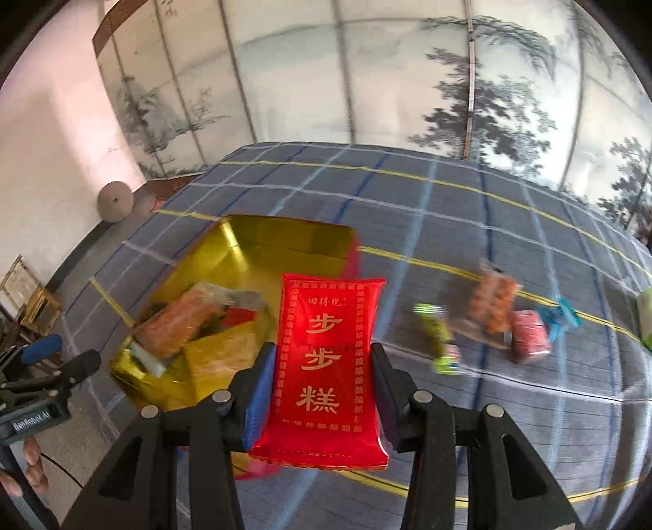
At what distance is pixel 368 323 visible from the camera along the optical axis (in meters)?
0.12

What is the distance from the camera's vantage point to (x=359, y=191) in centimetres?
38.0

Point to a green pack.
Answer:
(438,338)

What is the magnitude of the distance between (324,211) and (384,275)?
14.6cm

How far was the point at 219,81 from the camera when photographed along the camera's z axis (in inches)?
34.33

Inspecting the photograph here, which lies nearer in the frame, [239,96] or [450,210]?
[450,210]

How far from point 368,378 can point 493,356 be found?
158 mm

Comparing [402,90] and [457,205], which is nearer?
[457,205]

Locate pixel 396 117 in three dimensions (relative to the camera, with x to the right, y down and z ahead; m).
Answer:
(0.298, -0.649, 0.802)

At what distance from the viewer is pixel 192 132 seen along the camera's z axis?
3.906 ft

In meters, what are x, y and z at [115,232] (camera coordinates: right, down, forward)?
(-2.156, -0.525, 1.942)

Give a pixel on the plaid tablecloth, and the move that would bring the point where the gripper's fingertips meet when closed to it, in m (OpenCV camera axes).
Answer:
(468, 228), offset (0.200, -0.110, 0.164)

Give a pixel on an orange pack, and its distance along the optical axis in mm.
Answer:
(491,297), 198 mm

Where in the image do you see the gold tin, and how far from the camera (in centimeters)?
[285, 236], 28.6 centimeters

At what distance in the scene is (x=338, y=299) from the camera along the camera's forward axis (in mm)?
131

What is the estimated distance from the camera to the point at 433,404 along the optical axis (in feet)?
0.23

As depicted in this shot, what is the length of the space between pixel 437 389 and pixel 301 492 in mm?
133

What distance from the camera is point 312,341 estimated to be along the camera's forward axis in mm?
117

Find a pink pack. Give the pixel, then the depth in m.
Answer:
(529, 336), 0.160 m

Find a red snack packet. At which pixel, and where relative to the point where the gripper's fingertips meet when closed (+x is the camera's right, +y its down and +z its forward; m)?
[328,362], offset (0.002, 0.000, -0.020)

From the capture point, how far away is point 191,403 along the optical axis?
179 mm

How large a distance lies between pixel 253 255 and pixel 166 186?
2.00m

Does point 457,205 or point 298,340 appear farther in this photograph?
point 457,205
